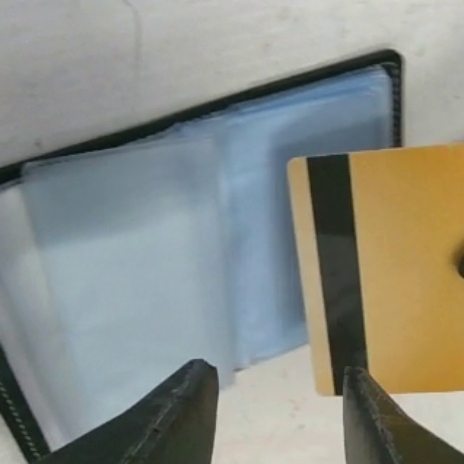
Length of the gold credit card at 381,202 (longest side)? Roughly is fine. -> 8 cm
Hey, how wide's the gold credit card at 381,202? Roughly is fine. -> 5 cm
